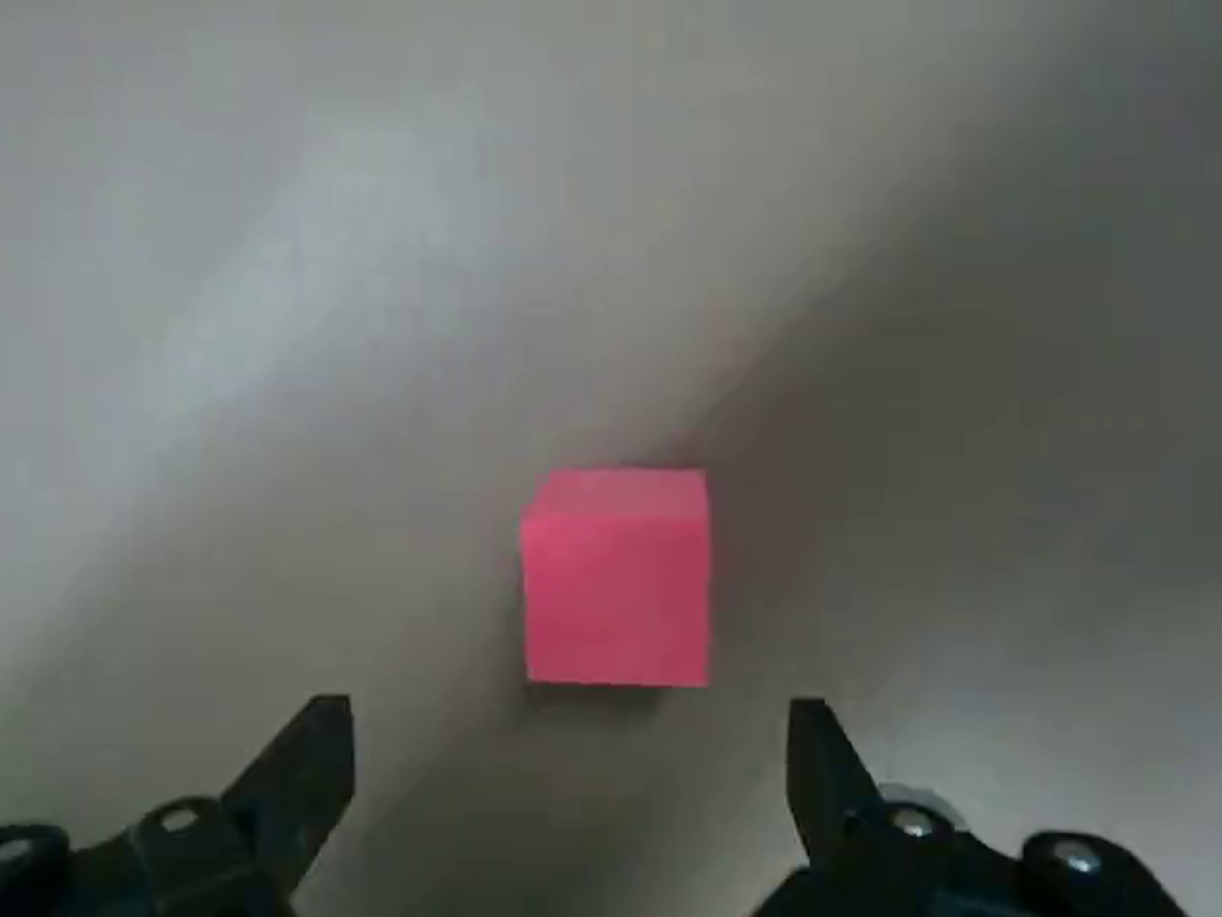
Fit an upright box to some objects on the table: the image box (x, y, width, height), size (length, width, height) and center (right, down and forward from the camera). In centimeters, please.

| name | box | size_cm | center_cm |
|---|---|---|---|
| pink cube | [521, 468, 189, 218] | [5.8, 5.8, 6.5] | [0.4, 3.6, 26.1] |

